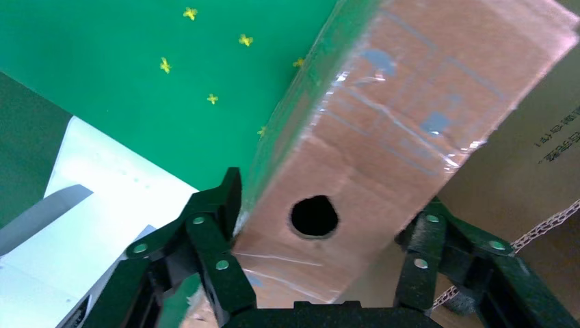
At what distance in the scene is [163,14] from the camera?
312 mm

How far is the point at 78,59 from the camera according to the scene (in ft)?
1.131

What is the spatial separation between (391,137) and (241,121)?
0.276 m

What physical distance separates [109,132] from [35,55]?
11.5cm

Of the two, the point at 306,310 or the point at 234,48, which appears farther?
the point at 234,48

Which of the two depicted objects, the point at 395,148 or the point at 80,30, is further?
the point at 80,30

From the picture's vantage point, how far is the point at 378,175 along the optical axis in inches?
4.19

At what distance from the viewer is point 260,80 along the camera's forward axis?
1.087 ft

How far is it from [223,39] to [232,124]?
0.308 feet

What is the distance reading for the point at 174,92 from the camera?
0.349 m

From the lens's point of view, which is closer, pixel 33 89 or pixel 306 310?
pixel 306 310

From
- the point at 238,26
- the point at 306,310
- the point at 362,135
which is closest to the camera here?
the point at 306,310

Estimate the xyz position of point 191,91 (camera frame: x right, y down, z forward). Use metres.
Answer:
(-0.116, -0.088, 0.346)

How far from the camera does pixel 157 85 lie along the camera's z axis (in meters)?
0.348

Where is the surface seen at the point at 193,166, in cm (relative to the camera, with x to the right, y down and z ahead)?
(-13.0, -0.1, 39.5)

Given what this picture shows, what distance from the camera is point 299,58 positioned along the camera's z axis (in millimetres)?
316

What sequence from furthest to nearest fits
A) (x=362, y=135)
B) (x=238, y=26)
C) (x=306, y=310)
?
(x=238, y=26), (x=362, y=135), (x=306, y=310)

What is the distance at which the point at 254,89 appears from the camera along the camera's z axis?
1.105ft

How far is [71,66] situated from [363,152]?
1.295 feet

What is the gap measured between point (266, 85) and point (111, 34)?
0.180m

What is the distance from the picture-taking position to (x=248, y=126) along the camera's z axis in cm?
35.8

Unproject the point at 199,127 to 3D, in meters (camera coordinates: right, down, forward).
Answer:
(-0.114, -0.049, 0.366)
